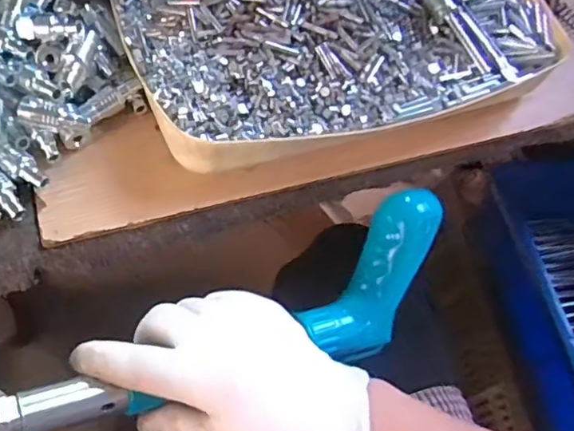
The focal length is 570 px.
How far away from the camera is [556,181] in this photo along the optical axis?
1.043m

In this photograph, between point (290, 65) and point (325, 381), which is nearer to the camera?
point (325, 381)

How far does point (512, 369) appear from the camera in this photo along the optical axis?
0.786 meters

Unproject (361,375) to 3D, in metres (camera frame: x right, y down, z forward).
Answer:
(0.036, 0.086, 0.337)

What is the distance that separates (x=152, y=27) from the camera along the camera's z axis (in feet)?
1.373

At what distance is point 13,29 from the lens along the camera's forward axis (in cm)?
39.1

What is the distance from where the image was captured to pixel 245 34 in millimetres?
416

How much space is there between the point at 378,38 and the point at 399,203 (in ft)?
0.448

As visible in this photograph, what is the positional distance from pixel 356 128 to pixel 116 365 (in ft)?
0.761

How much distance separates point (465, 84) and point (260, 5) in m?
0.167

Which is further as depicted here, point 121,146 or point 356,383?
point 121,146

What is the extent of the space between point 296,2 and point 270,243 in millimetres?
618

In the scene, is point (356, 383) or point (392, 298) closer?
point (356, 383)

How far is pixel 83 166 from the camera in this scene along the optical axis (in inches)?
15.82

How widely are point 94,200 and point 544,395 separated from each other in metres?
0.589

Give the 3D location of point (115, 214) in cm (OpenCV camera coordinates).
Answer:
(-12.4, -0.1, 39.0)

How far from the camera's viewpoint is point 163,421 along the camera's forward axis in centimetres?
31.6

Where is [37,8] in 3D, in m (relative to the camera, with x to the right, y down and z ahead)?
(-0.199, -0.167, 0.411)

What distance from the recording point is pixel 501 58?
0.477 m

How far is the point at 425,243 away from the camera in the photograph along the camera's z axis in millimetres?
398

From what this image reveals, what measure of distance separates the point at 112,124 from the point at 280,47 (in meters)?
0.143
